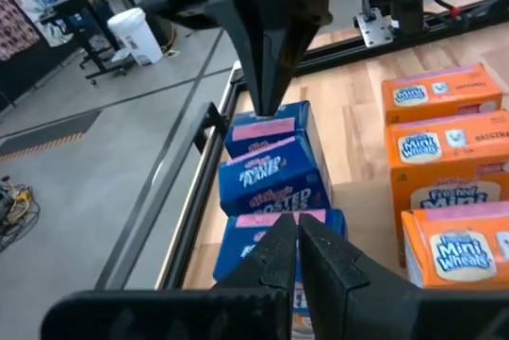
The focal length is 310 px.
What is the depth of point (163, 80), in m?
3.340
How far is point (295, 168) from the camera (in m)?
0.206
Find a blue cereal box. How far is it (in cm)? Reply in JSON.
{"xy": [248, 227], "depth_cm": 18.1}
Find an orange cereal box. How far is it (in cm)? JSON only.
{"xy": [488, 246], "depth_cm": 12.9}
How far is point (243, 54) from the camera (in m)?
0.206
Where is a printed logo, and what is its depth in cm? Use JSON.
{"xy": [411, 95], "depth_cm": 21.8}
